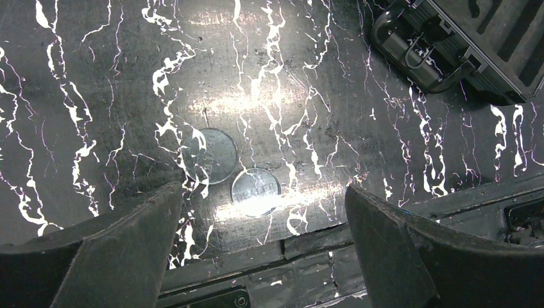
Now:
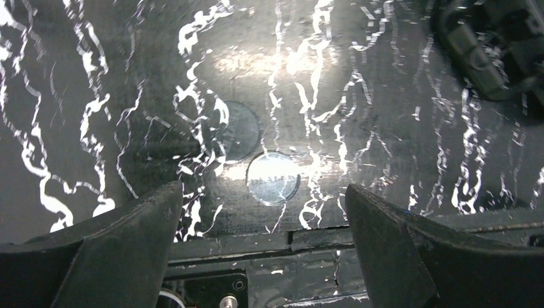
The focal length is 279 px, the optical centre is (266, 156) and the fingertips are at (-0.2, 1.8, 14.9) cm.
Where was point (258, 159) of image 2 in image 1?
[239, 176]
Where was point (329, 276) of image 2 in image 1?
[327, 278]
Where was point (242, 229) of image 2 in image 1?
[236, 245]
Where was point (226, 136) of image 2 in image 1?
[207, 160]
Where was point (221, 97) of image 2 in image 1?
[197, 127]
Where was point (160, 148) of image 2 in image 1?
[147, 181]
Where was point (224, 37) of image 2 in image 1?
[192, 75]
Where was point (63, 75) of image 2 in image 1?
[52, 129]
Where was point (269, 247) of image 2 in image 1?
[264, 260]
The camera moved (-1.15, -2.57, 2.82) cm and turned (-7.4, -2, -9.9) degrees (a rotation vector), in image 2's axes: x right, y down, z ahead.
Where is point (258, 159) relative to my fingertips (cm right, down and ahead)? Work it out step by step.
Same point in image 1: (239, 176)
Lens distortion: small
Without the rotation = (239, 176) rotated by (7.4, 2, 9.9) degrees = (249, 136)
Disparity in y = 136 − 159 = -23 px
Pixels from centre = 136 − 156 = -20 px
Depth = (focal length × move down − pixels from centre × move ahead) ÷ disparity = (279 × (-2.57) − (-20) × 2.82) ÷ (-23) = (-717.03 − (-56.4)) ÷ (-23) = -660.63 ÷ (-23) = 28.7 cm
Right of the camera = (x − centre x) × depth ÷ focal length = (258 − 266) × 28.7 ÷ 279 = -0.8 cm
Down from the camera = (y − centre y) × depth ÷ focal length = (159 − 156) × 28.7 ÷ 279 = 0.3 cm
Offset = (right, down, depth) − fingertips = (-0.8, 0.3, 28.7) − (-0.2, 1.8, 14.9) = (-0.6, -1.5, 13.8) cm
Between the fingers? no
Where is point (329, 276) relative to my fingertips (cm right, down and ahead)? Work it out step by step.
Same point in image 1: (327, 278)
Lens distortion: small
Without the rotation = (327, 278) rotated by (7.4, 2, 9.9) degrees = (316, 247)
Disparity in y = 247 − 276 = -29 px
Pixels from centre = 247 − 156 = 91 px
Depth = (focal length × move down − pixels from centre × move ahead) ÷ disparity = (279 × (-2.57) − 91 × 2.82) ÷ (-29) = (-717.03 − 256.62) ÷ (-29) = -973.65 ÷ (-29) = 33.6 cm
Right of the camera = (x − centre x) × depth ÷ focal length = (329 − 266) × 33.6 ÷ 279 = 7.6 cm
Down from the camera = (y − centre y) × depth ÷ focal length = (276 − 156) × 33.6 ÷ 279 = 14.5 cm
Offset = (right, down, depth) − fingertips = (7.6, 14.5, 33.6) − (-0.2, 1.8, 14.9) = (7.8, 12.7, 18.7) cm
Between the fingers? no
